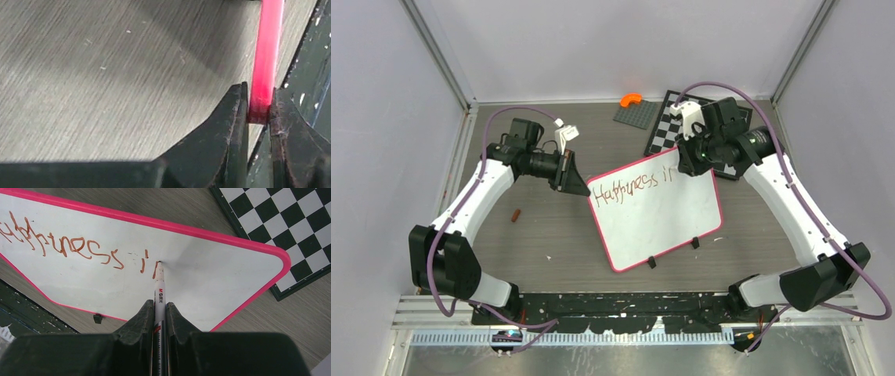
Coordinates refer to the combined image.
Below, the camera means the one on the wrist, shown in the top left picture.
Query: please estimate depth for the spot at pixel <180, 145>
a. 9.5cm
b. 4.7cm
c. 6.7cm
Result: a
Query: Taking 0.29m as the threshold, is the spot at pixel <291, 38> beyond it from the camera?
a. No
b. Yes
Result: b
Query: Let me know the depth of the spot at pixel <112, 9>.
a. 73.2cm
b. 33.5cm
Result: b
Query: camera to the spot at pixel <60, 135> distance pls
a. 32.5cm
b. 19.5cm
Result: a
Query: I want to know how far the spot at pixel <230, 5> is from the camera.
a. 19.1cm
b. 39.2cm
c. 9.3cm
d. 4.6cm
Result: b
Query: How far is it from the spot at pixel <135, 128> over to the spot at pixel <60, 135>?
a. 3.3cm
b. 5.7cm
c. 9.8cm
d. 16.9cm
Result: b
